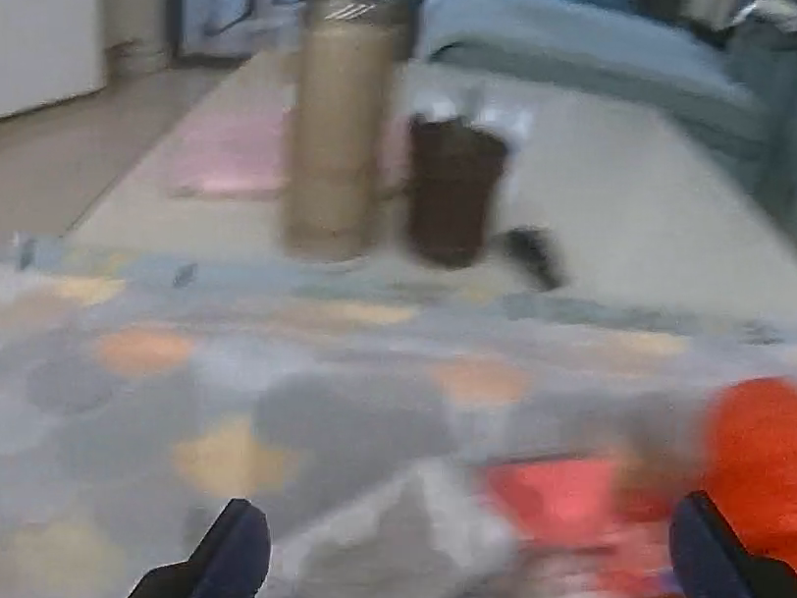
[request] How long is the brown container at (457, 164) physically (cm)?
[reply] ~10.5 cm
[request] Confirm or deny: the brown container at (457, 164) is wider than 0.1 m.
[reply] No
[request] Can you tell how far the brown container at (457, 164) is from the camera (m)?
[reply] ~0.380 m
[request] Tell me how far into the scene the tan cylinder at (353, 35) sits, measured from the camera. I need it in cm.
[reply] ~30.7 cm
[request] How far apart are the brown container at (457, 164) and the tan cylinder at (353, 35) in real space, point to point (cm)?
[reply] ~11.0 cm
